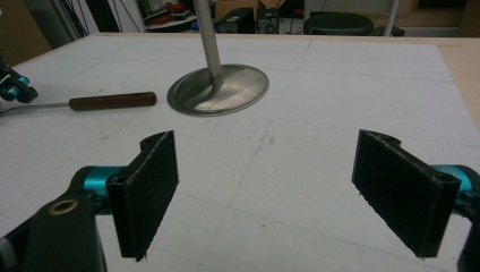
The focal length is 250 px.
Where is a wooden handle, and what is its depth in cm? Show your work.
Pixel: (138, 99)
Endpoints: (69, 105), (155, 98)
Apparent size = √((155 − 69)² + (105 − 98)²) = 86 px
Physical size ≈ 12.5 cm
Depth = focal length × physical size / apparent size = 250 × 12.5 / 86 = 36.3 cm
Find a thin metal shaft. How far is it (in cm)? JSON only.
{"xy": [204, 11], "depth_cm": 29.2}
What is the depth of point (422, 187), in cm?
6.8
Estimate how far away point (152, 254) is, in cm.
17.7
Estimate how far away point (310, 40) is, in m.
0.46
